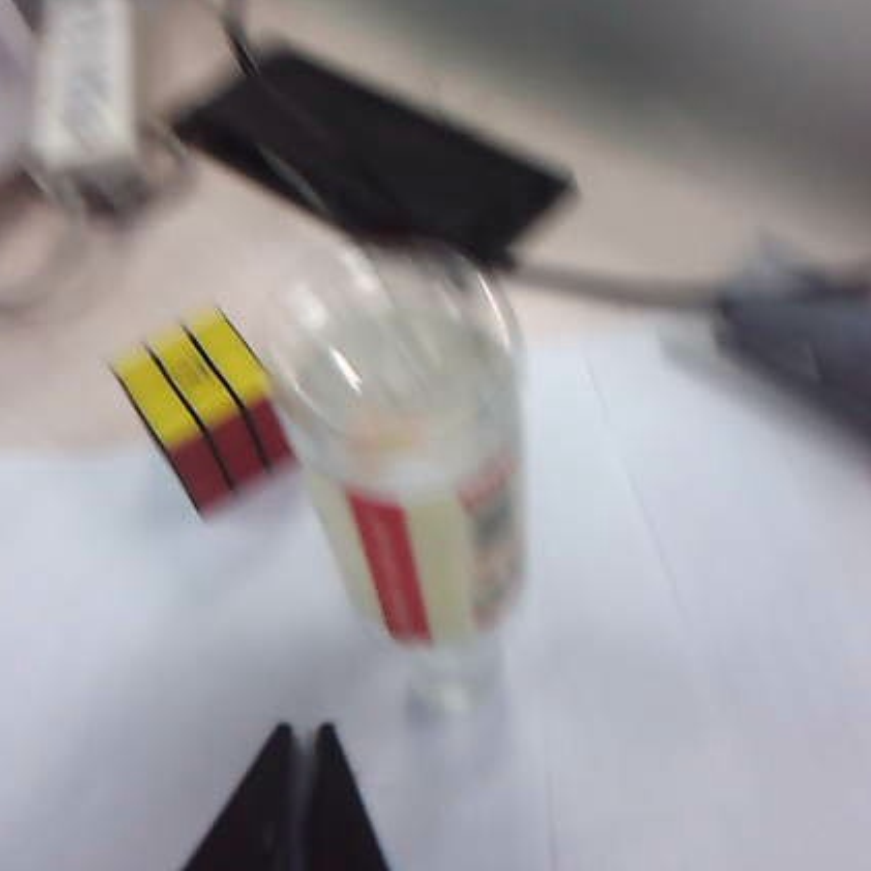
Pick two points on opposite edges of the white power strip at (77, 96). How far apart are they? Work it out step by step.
Physical span: about 6.4 cm
Opposite edges: (36, 100), (135, 91)
Apparent span = sqrt((135 - 36)^2 + (100 - 91)^2) = 99 px
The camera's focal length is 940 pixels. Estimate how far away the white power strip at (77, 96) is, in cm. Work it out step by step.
Distance = focal length * physical span / apparent span = 940 * 6.4 / 99 = 60.8 cm
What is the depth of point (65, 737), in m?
0.391
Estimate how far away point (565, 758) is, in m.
0.363
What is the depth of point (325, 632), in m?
0.405
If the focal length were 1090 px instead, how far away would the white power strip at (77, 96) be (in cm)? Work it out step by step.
Distance = focal length * physical span / apparent span = 1090 * 6.4 / 99 = 70.5 cm
